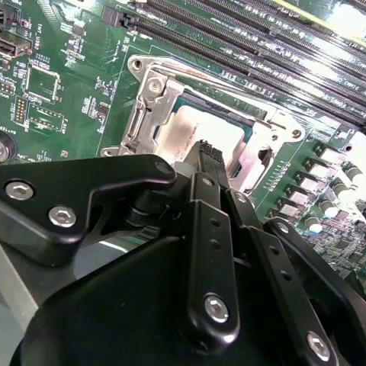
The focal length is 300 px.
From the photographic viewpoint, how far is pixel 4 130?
0.584 feet

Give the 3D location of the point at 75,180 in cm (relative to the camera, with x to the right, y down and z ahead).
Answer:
(-3.1, -0.1, 8.6)

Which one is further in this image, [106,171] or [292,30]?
[292,30]

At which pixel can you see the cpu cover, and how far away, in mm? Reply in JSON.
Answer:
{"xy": [142, 114], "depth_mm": 162}

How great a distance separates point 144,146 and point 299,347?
5.09 inches

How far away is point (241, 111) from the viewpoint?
16.1 cm

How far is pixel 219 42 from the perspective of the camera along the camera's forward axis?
144 millimetres

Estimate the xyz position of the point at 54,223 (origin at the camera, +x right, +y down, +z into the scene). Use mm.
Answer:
(-30, 9, 69)

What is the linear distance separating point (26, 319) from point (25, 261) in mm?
12

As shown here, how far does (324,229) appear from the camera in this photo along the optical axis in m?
0.204

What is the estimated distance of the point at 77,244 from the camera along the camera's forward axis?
71mm

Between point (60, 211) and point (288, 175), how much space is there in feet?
0.474

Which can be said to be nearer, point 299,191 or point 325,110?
point 325,110

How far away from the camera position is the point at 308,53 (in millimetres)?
145

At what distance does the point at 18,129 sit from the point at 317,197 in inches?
7.41

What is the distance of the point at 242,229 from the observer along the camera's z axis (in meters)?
0.106

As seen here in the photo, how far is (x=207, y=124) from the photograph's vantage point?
6.28 inches

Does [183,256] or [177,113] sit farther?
[177,113]
